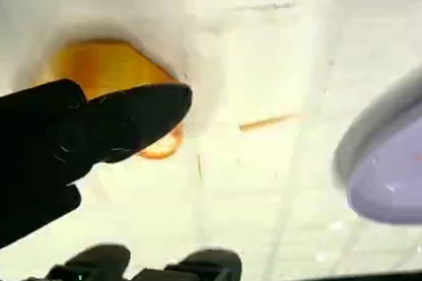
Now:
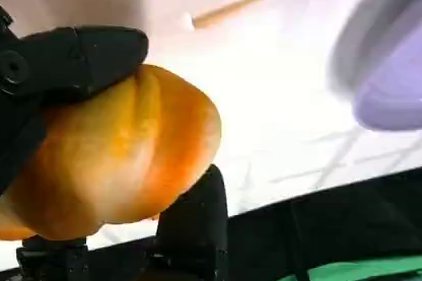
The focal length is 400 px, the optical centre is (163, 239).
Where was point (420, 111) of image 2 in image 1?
[406, 210]
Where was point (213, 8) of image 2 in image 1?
[251, 117]
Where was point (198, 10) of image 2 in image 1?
[241, 117]
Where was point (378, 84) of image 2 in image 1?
[368, 183]
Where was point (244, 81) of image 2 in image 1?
[270, 168]
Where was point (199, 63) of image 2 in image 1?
[238, 150]
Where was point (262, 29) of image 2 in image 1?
[282, 134]
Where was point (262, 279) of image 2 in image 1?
out of view
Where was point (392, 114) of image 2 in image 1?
[381, 208]
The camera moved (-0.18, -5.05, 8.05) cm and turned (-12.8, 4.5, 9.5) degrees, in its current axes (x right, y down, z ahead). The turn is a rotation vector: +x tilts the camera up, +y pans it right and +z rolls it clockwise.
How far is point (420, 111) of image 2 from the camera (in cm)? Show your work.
Same point in image 1: (406, 210)
Lens distortion: small
With the camera's turn undone = (406, 210) rotated by (12.8, -4.5, -9.5) degrees = (361, 82)
Shift in x = 361 - 420 = -59 px
Pixels from centre = 361 - 163 = 198 px
Depth = (focal length * move right - pixels from centre * move ahead) / shift = (400 * (-0.18) - 198 * 8.05) / (-59) = (-72 - 1593.9) / (-59) = -1665.9 / (-59) = 28.2 cm
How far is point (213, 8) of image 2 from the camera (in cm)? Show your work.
Same point in image 1: (251, 117)
Lens distortion: small
With the camera's turn undone = (251, 117) rotated by (12.8, -4.5, -9.5) degrees = (195, 1)
Shift in x = 195 - 213 = -18 px
Pixels from centre = 195 - 163 = 32 px
Depth = (focal length * move right - pixels from centre * move ahead) / shift = (400 * (-0.18) - 32 * 8.05) / (-18) = (-72 - 257.6) / (-18) = -329.6 / (-18) = 18.3 cm
